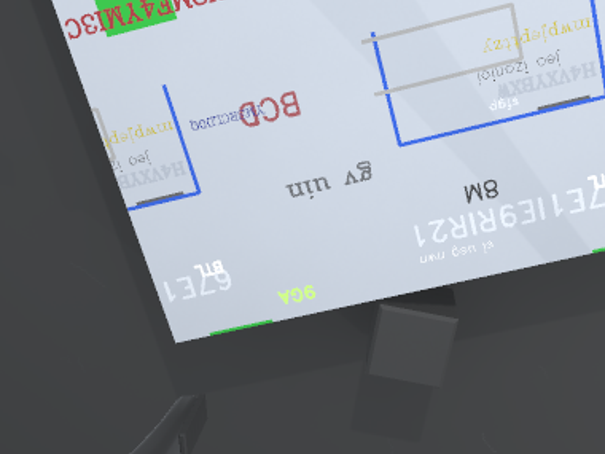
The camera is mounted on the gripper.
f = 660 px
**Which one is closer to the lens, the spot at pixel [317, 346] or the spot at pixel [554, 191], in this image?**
spot at pixel [554, 191]

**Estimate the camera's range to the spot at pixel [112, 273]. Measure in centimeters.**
17.9

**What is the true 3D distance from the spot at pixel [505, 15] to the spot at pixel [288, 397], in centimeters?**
11.4

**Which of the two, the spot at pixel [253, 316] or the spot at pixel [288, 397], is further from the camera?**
spot at pixel [288, 397]

